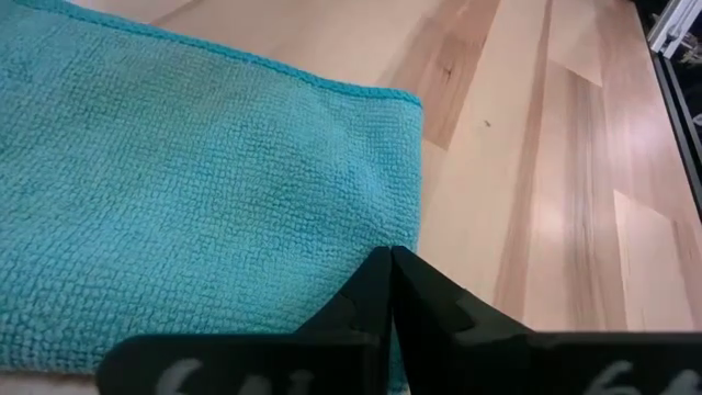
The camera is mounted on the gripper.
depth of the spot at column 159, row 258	8.9 cm
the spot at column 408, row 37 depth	18.5 cm
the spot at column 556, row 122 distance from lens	18.4 cm
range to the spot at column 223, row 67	12.5 cm
